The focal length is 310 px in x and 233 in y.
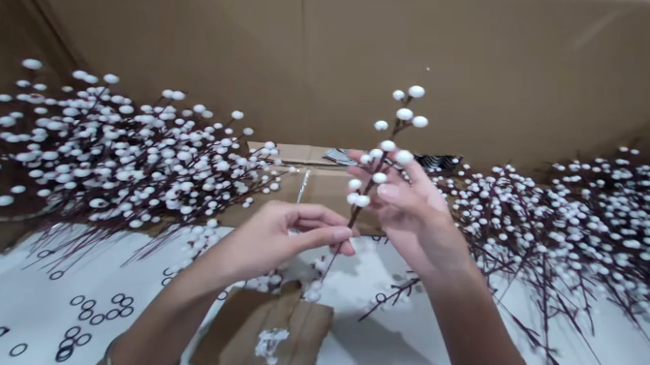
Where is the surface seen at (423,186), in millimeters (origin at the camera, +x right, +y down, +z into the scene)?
(89, 5, 274)

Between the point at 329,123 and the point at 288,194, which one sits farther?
the point at 288,194

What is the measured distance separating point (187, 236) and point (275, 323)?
0.694 feet

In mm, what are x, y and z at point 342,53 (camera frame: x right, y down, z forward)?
(22, -233, 382)

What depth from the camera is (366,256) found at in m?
0.489

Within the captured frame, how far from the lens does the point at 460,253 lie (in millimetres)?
246

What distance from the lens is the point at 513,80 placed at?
0.392 m

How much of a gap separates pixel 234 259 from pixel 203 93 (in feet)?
1.205

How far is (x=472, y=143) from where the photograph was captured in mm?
514

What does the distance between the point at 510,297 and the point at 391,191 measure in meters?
0.370

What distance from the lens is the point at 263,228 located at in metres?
0.264

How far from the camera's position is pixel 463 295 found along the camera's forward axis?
26.3cm

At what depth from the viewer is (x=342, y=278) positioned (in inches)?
18.86

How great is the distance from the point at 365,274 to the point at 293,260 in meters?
0.106

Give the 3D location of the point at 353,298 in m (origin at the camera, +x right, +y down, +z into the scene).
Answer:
(0.042, 0.200, 0.459)

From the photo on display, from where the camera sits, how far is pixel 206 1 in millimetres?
347

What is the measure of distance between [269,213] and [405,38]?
0.327 metres

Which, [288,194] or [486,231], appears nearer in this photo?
[486,231]

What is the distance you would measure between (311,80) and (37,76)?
1.229 feet

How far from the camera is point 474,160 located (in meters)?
0.548
